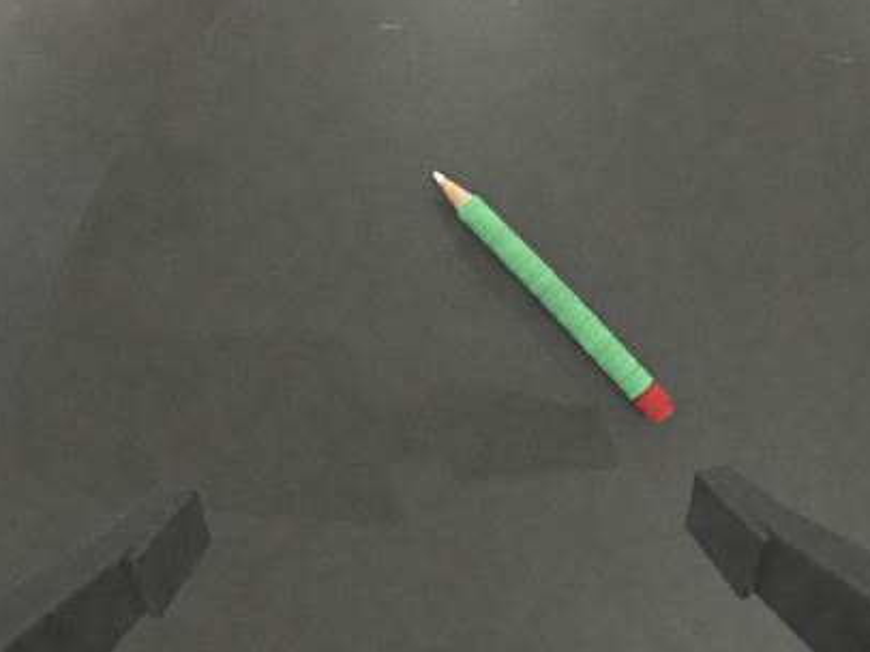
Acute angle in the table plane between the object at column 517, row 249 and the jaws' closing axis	52 degrees
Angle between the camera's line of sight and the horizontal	74 degrees
